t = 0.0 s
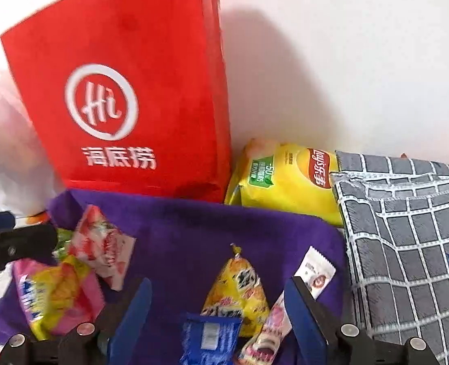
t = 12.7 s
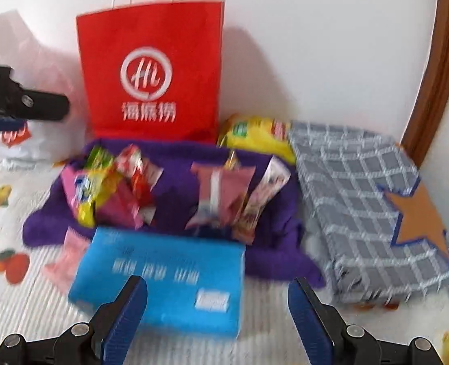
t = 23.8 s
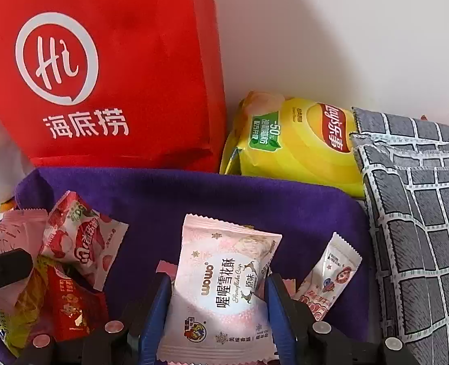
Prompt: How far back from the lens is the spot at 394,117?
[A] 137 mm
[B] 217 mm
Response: B

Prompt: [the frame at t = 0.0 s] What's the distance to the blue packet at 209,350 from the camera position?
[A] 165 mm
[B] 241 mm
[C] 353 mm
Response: A

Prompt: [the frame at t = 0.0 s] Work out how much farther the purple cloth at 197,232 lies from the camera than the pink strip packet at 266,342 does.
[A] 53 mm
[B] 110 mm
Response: B

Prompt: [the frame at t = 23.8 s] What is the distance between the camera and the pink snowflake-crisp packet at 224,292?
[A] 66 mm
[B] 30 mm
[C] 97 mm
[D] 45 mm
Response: C

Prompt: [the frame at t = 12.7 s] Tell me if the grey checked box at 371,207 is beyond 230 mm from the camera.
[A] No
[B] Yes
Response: B

